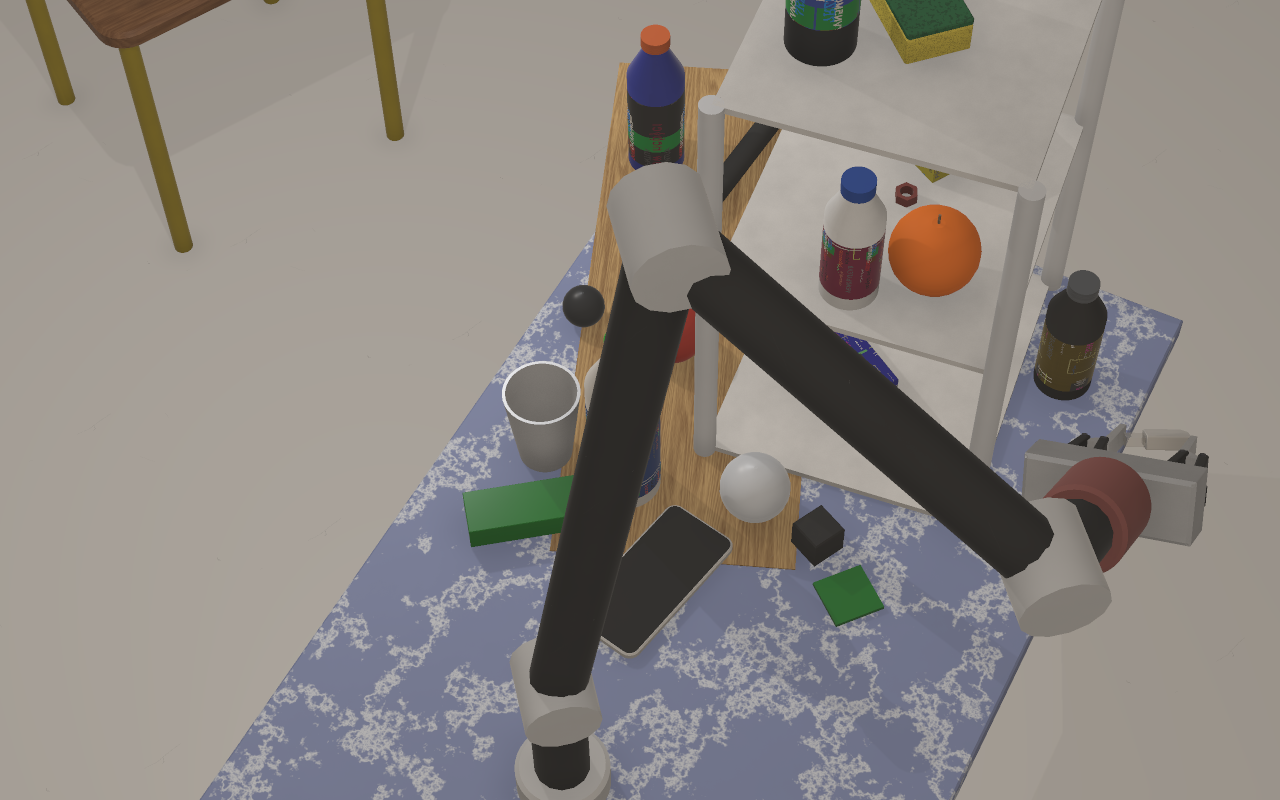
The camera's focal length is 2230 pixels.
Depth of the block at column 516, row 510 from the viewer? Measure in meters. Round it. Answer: The camera is 2.1m from the block at column 516, row 510.
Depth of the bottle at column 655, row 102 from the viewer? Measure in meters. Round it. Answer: The camera is 2.3m from the bottle at column 655, row 102.
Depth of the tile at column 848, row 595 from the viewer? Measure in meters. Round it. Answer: The camera is 2.1m from the tile at column 848, row 595.
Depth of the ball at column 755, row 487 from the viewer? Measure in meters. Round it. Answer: The camera is 2.1m from the ball at column 755, row 487.
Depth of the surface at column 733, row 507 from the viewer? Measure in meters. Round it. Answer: The camera is 2.1m from the surface at column 733, row 507.
